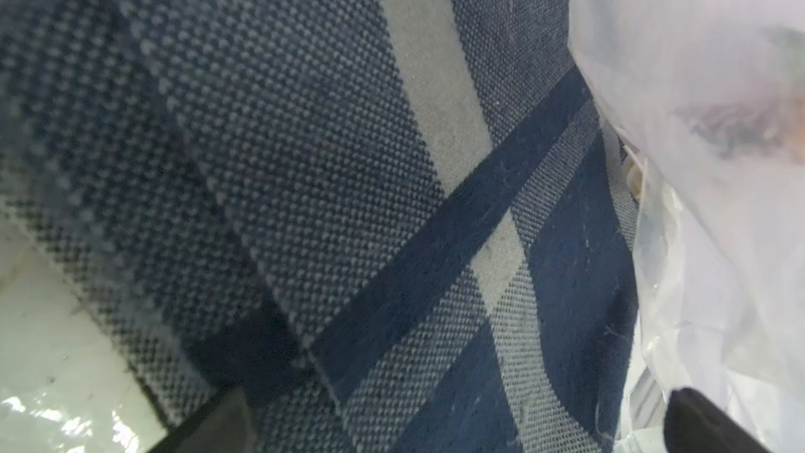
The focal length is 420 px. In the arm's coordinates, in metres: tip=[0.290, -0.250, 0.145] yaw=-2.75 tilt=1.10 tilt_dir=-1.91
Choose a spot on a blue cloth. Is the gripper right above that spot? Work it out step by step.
Blue cloth: at (302, 149)
Going straight down, the gripper lands at: (381, 393)
Offset right in the image ~ -0.033 m
Offset up in the image ~ 0.055 m
Image right, in the arm's axes = (cos(yaw), sin(yaw)) = (cos(-2.75), sin(-2.75)) = (-0.924, -0.382)
Image up, in the arm's axes = (-sin(yaw), cos(yaw)) = (0.382, -0.924)
Move = offset right * image right + offset up * image up = -0.033 * (-0.924, -0.382) + 0.055 * (0.382, -0.924) = (0.052, -0.038) m
Target = tip + move = (0.290, -0.250) + (0.052, -0.038) = (0.342, -0.288) m
Length of the move = sqrt(0.052**2 + (-0.038)**2) = 0.064 m
Lined up (within 0.02 m)? 0.064 >= 0.02, so no
